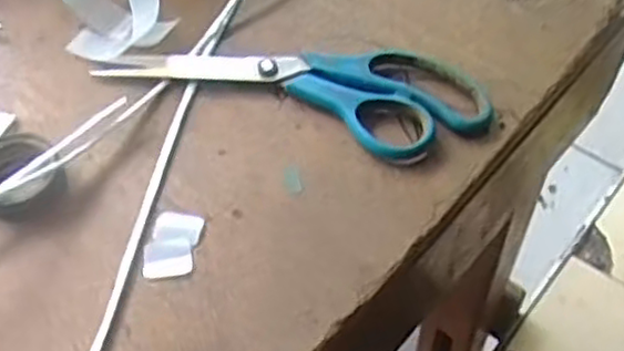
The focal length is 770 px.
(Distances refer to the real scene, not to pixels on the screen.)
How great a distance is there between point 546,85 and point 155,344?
269mm

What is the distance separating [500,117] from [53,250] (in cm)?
25.8

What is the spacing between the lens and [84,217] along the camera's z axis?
0.408 meters

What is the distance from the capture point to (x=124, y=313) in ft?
1.226

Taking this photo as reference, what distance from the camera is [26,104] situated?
1.503ft

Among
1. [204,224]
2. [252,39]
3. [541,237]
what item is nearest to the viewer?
[204,224]

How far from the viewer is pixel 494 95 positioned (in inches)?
18.18

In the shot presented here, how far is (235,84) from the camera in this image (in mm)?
463

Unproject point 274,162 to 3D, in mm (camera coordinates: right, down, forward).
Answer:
(-21, -7, 429)

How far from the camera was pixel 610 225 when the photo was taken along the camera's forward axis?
1004mm

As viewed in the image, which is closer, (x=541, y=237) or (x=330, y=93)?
(x=330, y=93)

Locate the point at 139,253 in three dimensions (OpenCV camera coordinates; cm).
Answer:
(-8.8, 4.0, 39.3)

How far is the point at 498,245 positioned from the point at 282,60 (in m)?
0.350

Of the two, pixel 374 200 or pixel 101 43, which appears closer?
pixel 374 200

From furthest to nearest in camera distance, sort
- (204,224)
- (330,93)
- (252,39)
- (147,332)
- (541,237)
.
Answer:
(541,237) > (252,39) > (330,93) > (204,224) > (147,332)

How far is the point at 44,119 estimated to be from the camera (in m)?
0.450

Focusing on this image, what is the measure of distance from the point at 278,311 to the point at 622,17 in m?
0.314

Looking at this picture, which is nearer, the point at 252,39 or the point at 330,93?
the point at 330,93

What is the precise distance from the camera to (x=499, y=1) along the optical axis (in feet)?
1.674

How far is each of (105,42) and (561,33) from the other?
284mm

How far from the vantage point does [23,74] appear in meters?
0.473

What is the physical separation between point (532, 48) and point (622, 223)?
1.956ft

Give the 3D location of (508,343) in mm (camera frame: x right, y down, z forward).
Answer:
(229, 197, 910)
